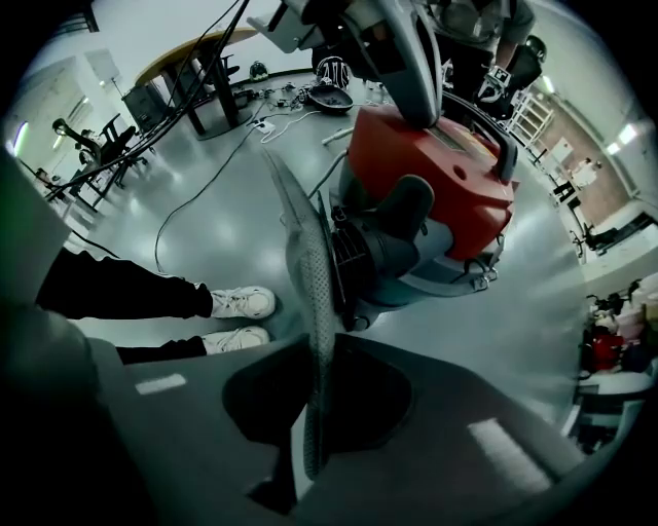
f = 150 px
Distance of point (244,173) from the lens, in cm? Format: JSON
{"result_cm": 68.3}

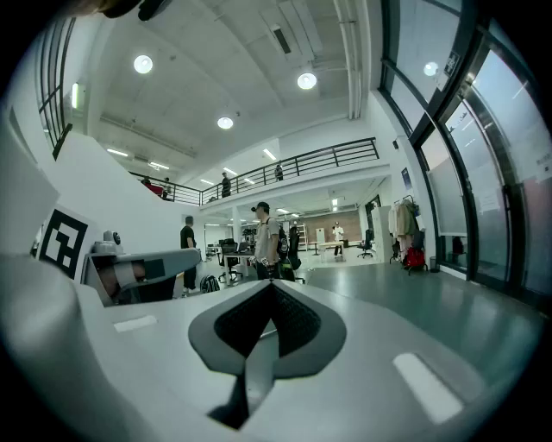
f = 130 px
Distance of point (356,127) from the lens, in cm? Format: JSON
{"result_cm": 328.9}

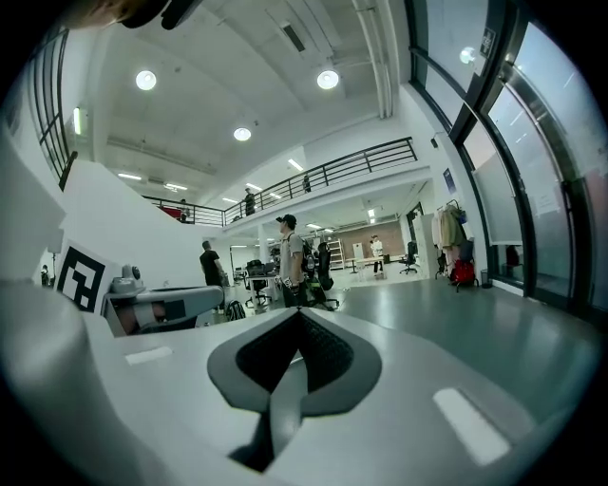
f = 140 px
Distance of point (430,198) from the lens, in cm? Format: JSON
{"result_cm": 287.4}

